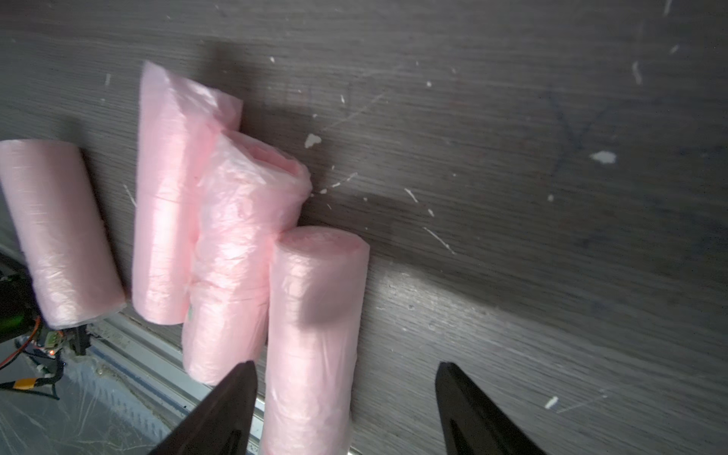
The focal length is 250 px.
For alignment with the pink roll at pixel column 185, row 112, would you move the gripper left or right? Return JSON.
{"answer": "left"}
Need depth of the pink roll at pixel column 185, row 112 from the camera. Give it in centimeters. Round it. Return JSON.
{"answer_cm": 12}
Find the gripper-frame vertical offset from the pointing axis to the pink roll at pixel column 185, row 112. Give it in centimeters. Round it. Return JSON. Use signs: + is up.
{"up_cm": 8}
